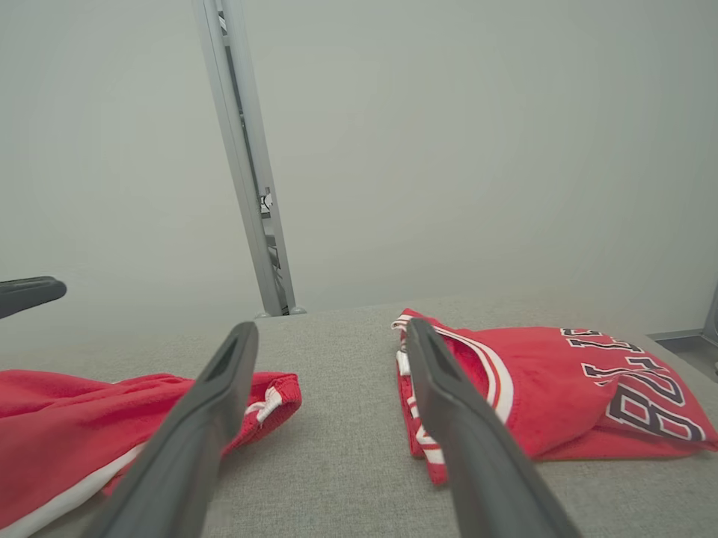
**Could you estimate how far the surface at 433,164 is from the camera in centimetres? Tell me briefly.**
Maybe 69.3 cm.

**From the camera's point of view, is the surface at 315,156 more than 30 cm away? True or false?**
true

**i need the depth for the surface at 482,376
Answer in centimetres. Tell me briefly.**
29.6 cm or so.

